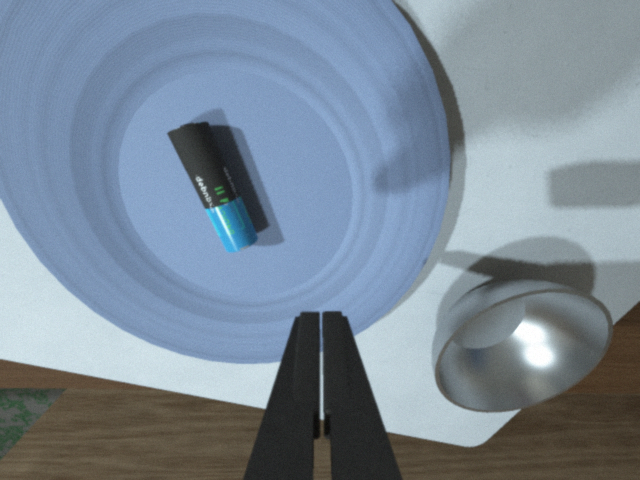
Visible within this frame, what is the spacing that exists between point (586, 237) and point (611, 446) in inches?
26.67

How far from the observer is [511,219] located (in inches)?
6.79

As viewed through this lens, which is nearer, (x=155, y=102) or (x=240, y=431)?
(x=155, y=102)

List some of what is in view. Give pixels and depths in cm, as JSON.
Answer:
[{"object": "plate", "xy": [287, 137], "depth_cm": 14.2}, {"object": "bowl", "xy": [518, 344], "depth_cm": 21.0}, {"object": "battery", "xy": [214, 184], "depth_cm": 13.1}]

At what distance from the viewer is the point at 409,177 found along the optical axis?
0.143 m

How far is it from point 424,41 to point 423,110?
0.037 m

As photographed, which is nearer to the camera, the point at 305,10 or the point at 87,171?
the point at 305,10

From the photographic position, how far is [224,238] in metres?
0.145

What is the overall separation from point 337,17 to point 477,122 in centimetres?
9.6

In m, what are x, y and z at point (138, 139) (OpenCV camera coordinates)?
(-0.102, -0.056, 0.139)

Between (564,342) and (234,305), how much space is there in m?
0.253

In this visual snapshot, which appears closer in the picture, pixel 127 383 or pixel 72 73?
pixel 72 73

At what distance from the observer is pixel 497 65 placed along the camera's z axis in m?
0.134

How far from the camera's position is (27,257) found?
171 mm

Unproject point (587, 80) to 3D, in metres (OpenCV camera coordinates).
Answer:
(0.150, -0.089, 0.139)

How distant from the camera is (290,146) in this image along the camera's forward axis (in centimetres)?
14.4

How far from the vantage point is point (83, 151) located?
136 mm

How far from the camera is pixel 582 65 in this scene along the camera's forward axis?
0.445 ft
